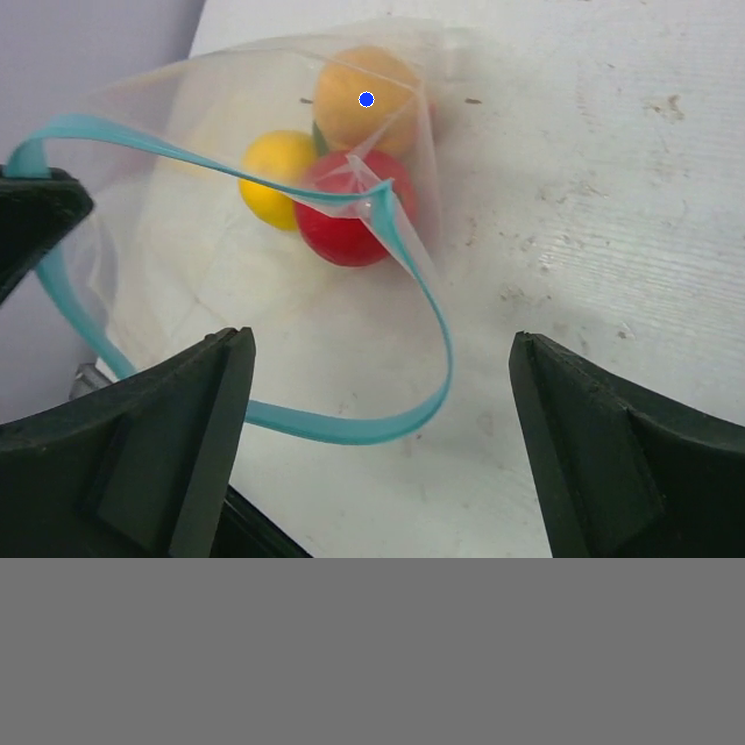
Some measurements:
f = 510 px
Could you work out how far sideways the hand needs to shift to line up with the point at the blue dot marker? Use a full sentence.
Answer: The side-to-side move that centers the gripper on the point at the blue dot marker is 1.3 cm to the left.
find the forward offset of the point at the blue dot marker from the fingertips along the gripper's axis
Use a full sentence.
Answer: The approach depth from the fingertips to the point at the blue dot marker is about 23.1 cm.
